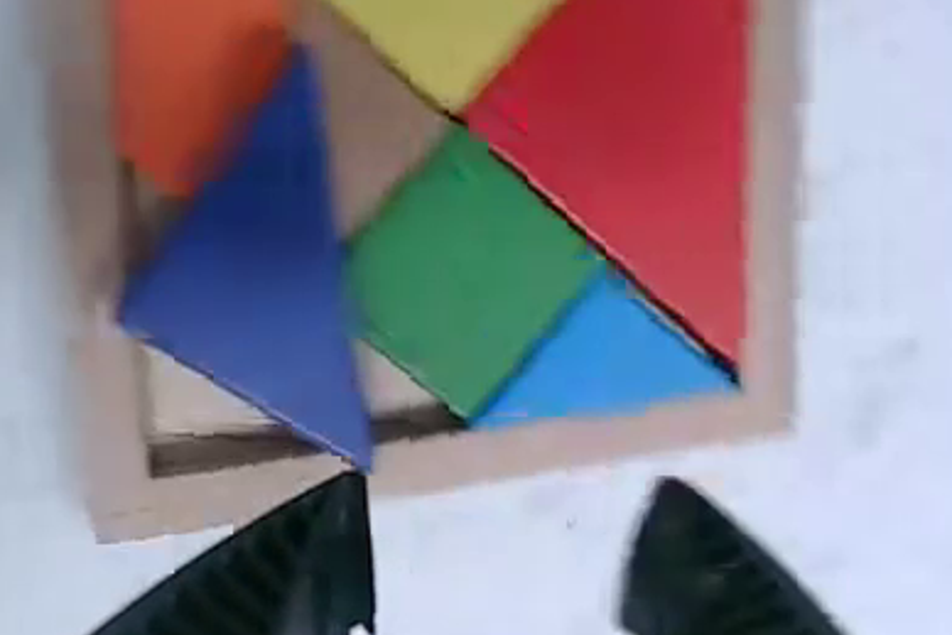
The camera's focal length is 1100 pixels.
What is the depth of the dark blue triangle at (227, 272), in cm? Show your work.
Real span ~ 3.3 cm
Endpoints: (124, 288), (345, 256)
Span in pixels = sqrt((345 - 124)**2 + (288 - 256)**2) = 223 px
Distance from the camera = focal length * real span / span in pixels = 1100 * 3.3 / 223 = 16.3 cm
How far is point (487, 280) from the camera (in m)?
0.174
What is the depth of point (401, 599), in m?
0.188
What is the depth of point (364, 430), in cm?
17.5
